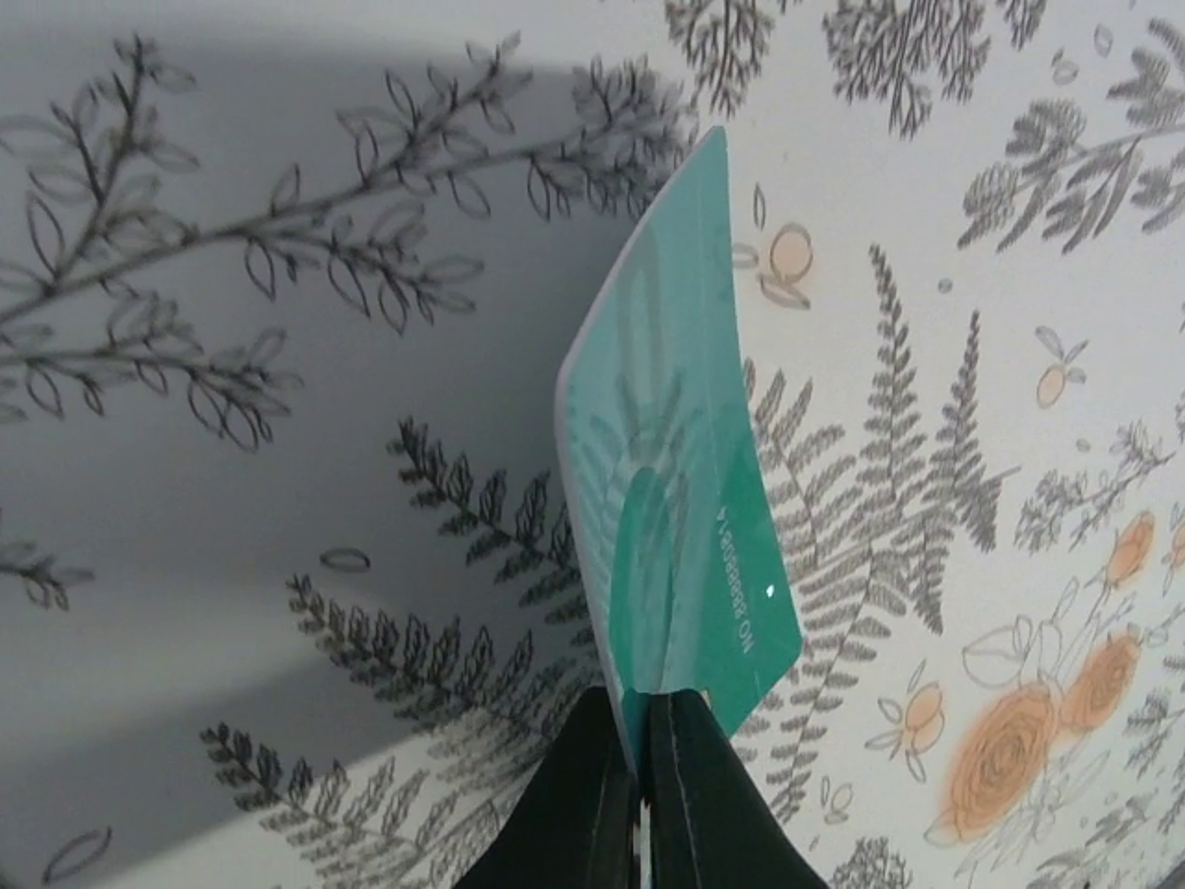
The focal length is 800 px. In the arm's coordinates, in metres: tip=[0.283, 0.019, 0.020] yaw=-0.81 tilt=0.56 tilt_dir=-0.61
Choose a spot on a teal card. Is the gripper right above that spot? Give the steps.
Teal card: at (661, 476)
Spot straight below the gripper: (581, 665)
Gap right in the picture: about 0.010 m
Gap up in the picture: about 0.026 m
Picture right, in the arm's axes = (cos(yaw), sin(yaw)) = (cos(-0.81), sin(-0.81)) = (0.689, -0.724)
Picture up, in the arm's axes = (-sin(yaw), cos(yaw)) = (0.724, 0.689)
Move = gap right * picture right + gap up * picture up = 0.010 * (0.689, -0.724) + 0.026 * (0.724, 0.689) = (0.026, 0.011) m
Target = tip + move = (0.283, 0.019) + (0.026, 0.011) = (0.309, 0.030) m
Length of the move = sqrt(0.026^2 + 0.011^2) = 0.028 m
Lined up (within 0.02 m)? 0.028 >= 0.02, so no
